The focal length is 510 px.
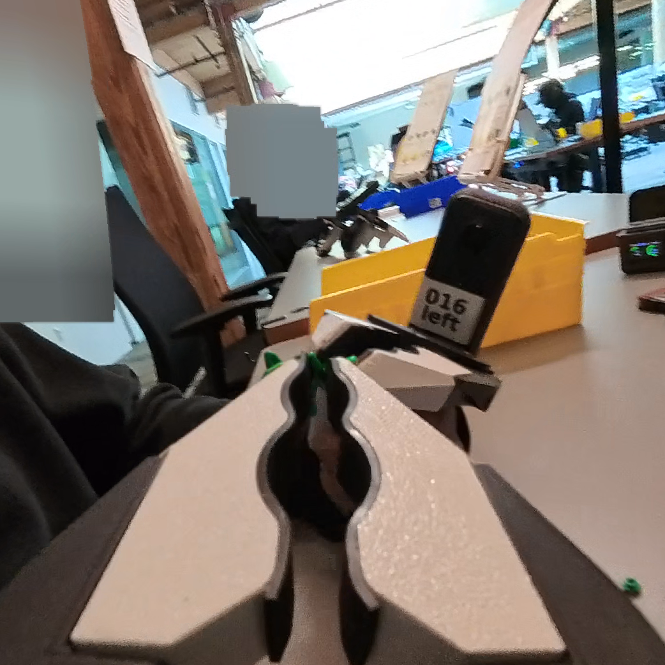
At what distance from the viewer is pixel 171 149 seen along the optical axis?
1.944 m

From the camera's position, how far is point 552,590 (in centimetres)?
6.7

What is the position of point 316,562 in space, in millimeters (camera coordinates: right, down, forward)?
(-10, 142, 297)

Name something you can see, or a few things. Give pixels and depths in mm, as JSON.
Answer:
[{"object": "yellow bin", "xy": [536, 284], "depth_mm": 535}, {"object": "grey table", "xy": [635, 457], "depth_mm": 313}]

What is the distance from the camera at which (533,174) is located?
4468 mm

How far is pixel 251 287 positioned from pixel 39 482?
1.326 metres

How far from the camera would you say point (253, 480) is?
87 mm

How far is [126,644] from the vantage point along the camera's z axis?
0.191 ft

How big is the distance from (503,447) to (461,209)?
0.176 meters

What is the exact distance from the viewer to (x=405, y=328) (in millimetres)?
288

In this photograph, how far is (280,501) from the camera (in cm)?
34.4

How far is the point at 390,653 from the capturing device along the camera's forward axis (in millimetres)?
66

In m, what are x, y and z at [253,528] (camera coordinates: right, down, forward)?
(-0.013, 0.031, 0.076)
